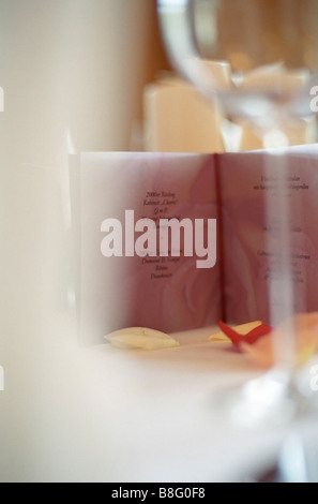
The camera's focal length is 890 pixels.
> Which has the lower depth value, the point at (x=301, y=186) or the point at (x=231, y=80)? Return JSON.
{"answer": "point at (x=231, y=80)"}
> Which has the lower depth value, the point at (x=146, y=432) or the red rose petal located at (x=247, y=337)? Return JSON.
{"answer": "point at (x=146, y=432)"}
> Looking at this photo, what's the depth of the point at (x=161, y=187) in cm? Return JSON.
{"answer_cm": 75.2}
> In the actual world, the point at (x=231, y=80) is how far from the red rose petal located at (x=247, y=337) in cm? Return JSON.
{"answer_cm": 20.0}
> Tell me how far it is between the point at (x=161, y=187) and the point at (x=146, y=432). [cm] Return JSON.
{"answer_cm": 27.2}
